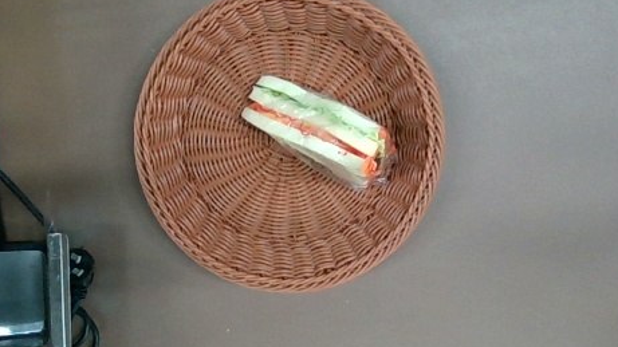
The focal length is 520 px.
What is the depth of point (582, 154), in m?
0.541
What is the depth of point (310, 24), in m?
0.491
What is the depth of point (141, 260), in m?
0.582
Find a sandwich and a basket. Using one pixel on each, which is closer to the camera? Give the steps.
Sandwich: at (318, 130), depth ≈ 44.6 cm
Basket: at (201, 202), depth ≈ 54.6 cm
Compare the depths: 44.6 < 54.6
Closer to the camera: sandwich
